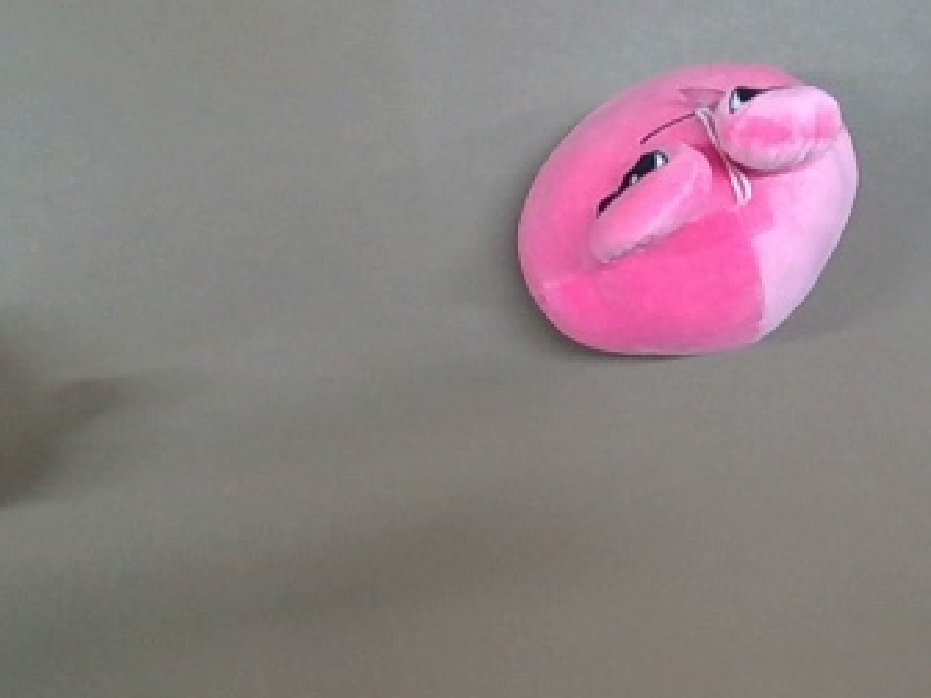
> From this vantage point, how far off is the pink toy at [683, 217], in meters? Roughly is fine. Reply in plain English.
The pink toy at [683, 217] has a depth from the camera of 0.49 meters.
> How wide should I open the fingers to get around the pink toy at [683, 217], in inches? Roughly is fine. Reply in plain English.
The breadth of the pink toy at [683, 217] is about 7 inches.
